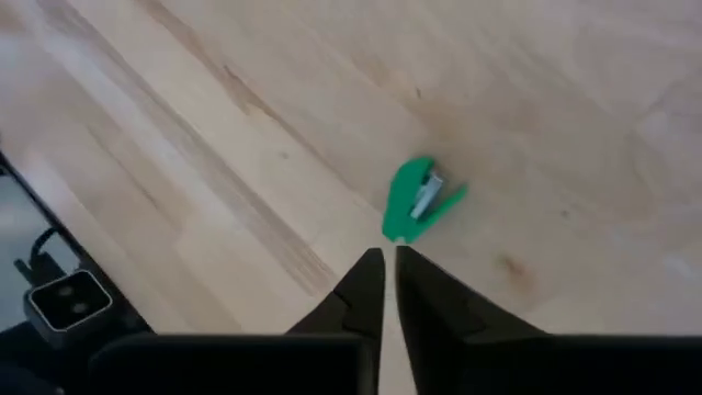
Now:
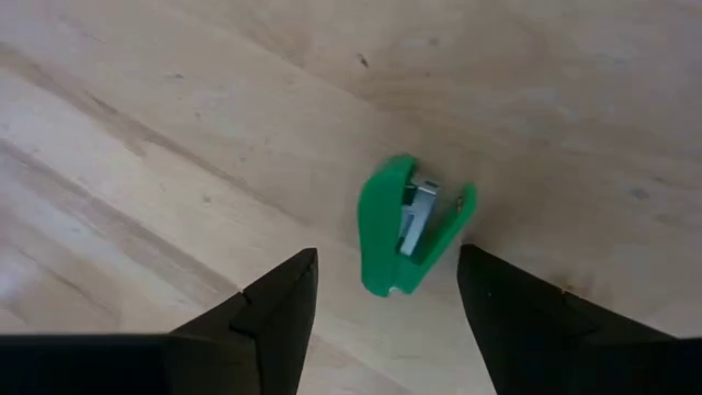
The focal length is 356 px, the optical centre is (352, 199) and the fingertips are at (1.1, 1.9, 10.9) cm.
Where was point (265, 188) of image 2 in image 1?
[330, 156]
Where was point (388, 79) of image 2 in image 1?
[431, 106]
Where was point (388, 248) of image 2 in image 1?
[403, 211]
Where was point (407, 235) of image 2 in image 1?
[417, 205]
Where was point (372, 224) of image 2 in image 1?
[398, 193]
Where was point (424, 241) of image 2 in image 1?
[426, 211]
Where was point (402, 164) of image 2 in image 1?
[423, 162]
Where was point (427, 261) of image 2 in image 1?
[425, 224]
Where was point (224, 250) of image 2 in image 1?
[284, 194]
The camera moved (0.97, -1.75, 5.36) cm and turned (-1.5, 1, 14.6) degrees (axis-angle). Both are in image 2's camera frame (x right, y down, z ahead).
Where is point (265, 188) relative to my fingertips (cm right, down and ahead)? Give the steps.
Match in image 1: (330, 156)
Lens distortion: small
Corrected for the turn = (330, 156) rotated by (1.5, -1, -14.6) degrees = (312, 154)
Disparity in x = 312 − 265 = 47 px
Pixels from centre = 312 − 352 = -40 px
Depth = (focal length × move right − pixels from centre × move ahead) / disparity = (356 × 0.97 − (-40) × 5.36) / 47 = (345.32 − (-214.4)) / 47 = 559.72 / 47 = 11.9 cm
Right of the camera = (x − centre x) × depth / focal length = (265 − 352) × 11.9 / 356 = -2.9 cm
Down from the camera = (y − centre y) × depth / focal length = (188 − 199) × 11.9 / 356 = -0.4 cm
From the fingertips = (right, down, depth) − fingertips = (-2.9, -0.4, 11.9) − (1.1, 1.9, 10.9) = (-4.0, -2.3, 1.0) cm
Between the fingers? no
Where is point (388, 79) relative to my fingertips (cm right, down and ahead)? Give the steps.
Match in image 1: (431, 106)
Lens distortion: small
Corrected for the turn = (431, 106) rotated by (1.5, -1, -14.6) degrees = (398, 80)
Disparity in x = 398 − 388 = 10 px
Pixels from centre = 398 − 352 = 46 px
Depth = (focal length × move right − pixels from centre × move ahead) / disparity = (356 × 0.97 − 46 × 5.36) / 10 = (345.32 − 246.56) / 10 = 98.76 / 10 = 9.9 cm
Right of the camera = (x − centre x) × depth / focal length = (388 − 352) × 9.9 / 356 = 1.0 cm
Down from the camera = (y − centre y) × depth / focal length = (79 − 199) × 9.9 / 356 = -3.3 cm
From the fingertips = (right, down, depth) − fingertips = (1.0, -3.3, 9.9) − (1.1, 1.9, 10.9) = (-0.1, -5.2, -1.0) cm
Between the fingers? no
